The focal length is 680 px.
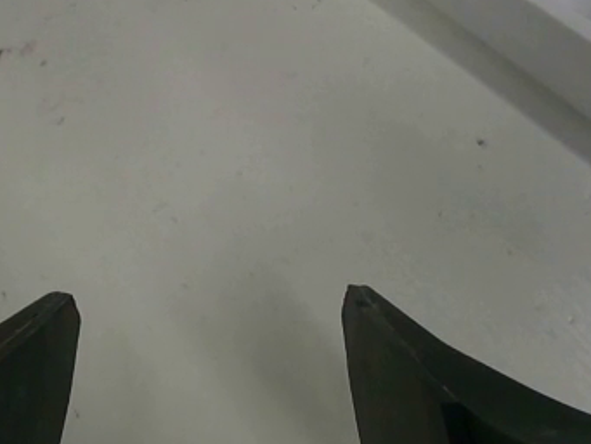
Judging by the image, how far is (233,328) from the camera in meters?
0.227

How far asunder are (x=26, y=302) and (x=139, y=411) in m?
0.065

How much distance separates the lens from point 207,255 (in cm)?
23.7

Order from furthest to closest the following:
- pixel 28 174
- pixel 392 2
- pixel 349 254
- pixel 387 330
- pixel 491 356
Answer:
pixel 28 174 > pixel 392 2 > pixel 349 254 > pixel 491 356 > pixel 387 330

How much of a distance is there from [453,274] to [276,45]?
106 millimetres

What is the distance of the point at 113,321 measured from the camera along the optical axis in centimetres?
24.1

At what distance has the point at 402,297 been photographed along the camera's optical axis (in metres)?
0.215

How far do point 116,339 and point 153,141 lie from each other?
0.075m

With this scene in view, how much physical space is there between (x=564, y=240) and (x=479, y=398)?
132 millimetres

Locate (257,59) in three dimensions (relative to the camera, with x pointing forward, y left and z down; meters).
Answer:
(0.253, 0.014, -0.060)

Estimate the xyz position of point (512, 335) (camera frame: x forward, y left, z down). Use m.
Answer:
(0.203, -0.062, 0.033)

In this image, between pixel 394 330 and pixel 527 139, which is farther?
pixel 527 139

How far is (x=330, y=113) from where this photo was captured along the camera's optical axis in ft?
0.783

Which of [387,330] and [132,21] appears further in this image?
[132,21]

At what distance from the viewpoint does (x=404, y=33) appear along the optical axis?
0.239 metres

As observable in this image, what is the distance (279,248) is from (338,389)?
0.050m

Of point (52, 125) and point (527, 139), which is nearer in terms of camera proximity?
point (527, 139)

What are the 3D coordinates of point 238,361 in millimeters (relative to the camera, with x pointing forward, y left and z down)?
(224, 19, 46)

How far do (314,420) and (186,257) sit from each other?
0.234 feet

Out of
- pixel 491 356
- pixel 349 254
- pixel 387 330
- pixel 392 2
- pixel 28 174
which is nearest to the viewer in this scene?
pixel 387 330

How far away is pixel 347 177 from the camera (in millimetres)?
230

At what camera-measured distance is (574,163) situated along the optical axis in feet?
0.693

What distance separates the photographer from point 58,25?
0.941ft
